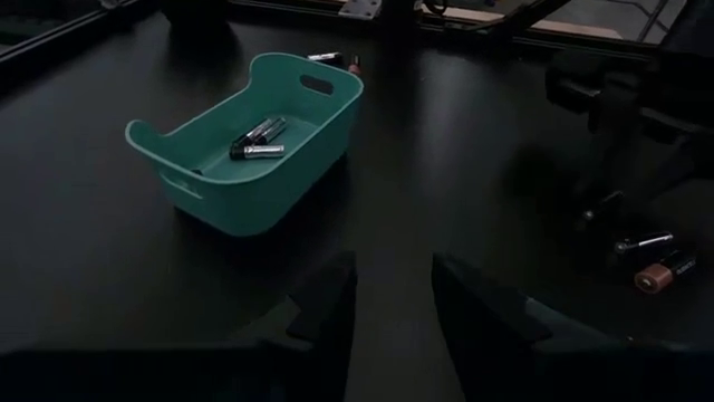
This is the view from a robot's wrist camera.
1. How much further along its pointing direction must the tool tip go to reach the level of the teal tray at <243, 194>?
9.0 centimeters
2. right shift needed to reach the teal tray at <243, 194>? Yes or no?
No
